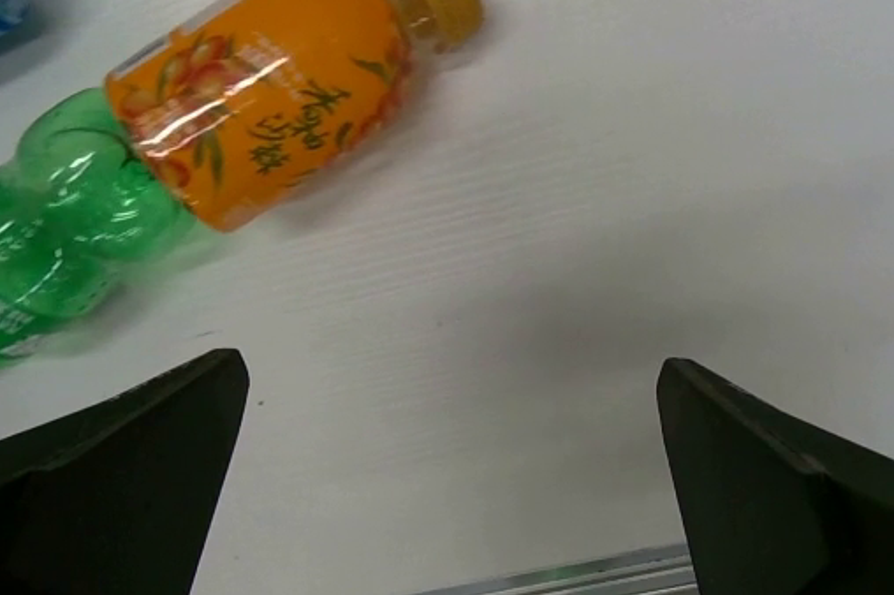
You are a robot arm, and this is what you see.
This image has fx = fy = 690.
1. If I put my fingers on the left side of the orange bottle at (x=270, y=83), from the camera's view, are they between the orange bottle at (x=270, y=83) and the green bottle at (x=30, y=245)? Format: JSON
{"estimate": "yes"}
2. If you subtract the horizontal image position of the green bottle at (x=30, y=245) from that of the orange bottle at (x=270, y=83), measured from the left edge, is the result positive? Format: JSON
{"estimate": "yes"}
